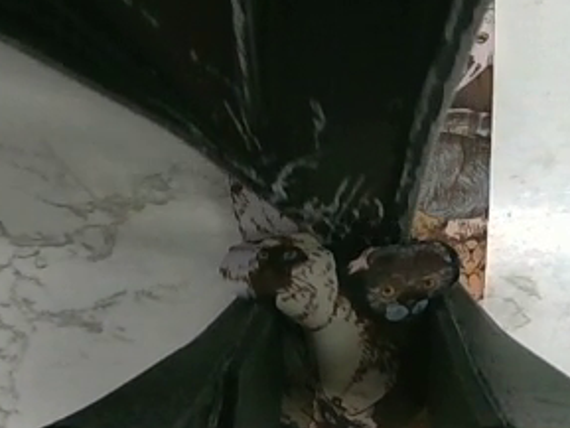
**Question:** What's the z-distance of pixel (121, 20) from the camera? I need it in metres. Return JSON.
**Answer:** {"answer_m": 0.092}

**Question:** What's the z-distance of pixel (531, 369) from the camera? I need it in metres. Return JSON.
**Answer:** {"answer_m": 0.094}

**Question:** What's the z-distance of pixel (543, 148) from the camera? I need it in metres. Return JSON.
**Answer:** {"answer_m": 0.150}

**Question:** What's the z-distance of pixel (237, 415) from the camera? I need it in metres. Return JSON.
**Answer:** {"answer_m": 0.092}

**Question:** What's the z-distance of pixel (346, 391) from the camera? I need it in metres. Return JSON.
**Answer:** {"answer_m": 0.140}

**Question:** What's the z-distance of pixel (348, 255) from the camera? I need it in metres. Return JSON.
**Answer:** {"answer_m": 0.126}

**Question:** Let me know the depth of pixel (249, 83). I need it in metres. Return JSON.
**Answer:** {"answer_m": 0.095}

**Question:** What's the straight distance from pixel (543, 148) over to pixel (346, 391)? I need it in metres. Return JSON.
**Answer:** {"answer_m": 0.061}

